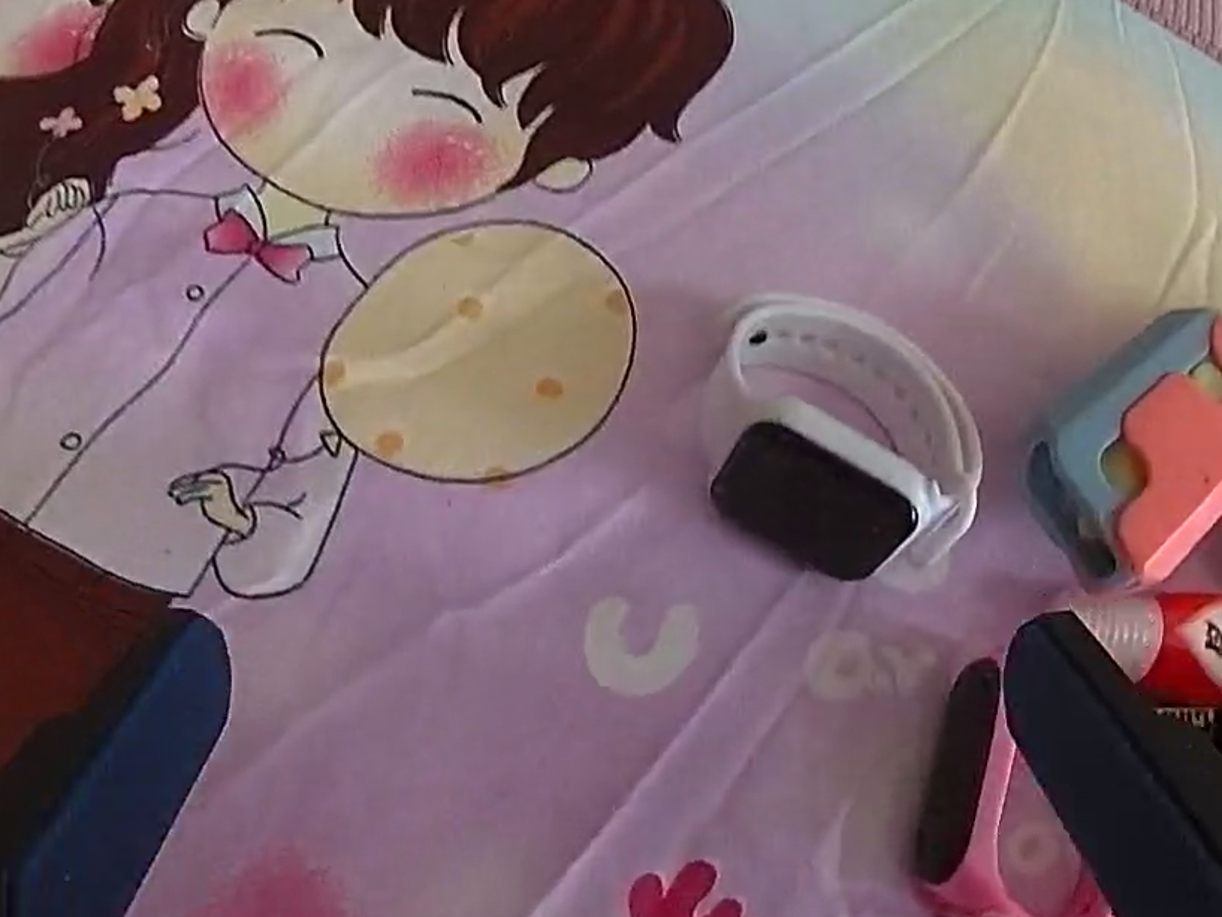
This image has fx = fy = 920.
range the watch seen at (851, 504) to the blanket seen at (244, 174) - 15.6 cm
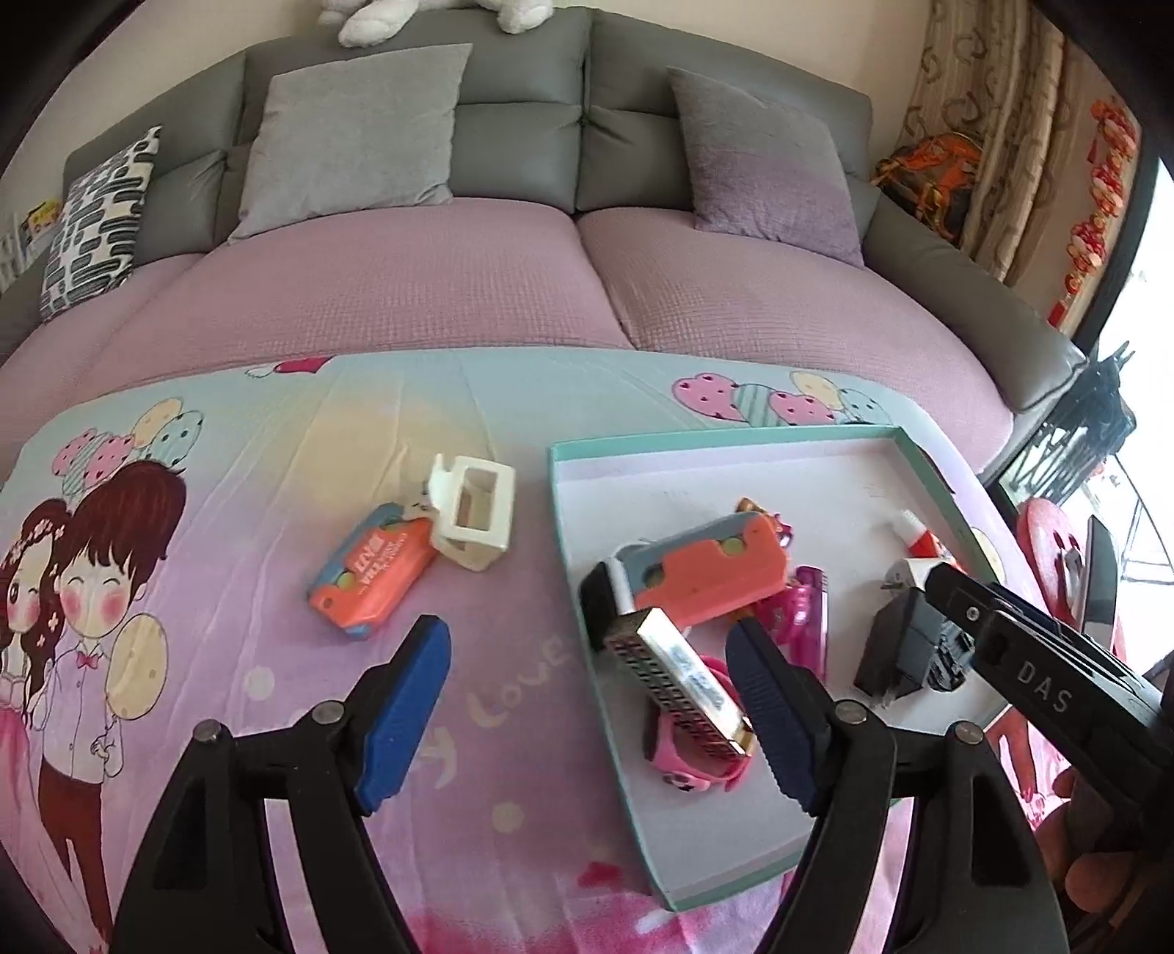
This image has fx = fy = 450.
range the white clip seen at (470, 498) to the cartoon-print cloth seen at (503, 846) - 16.7 cm
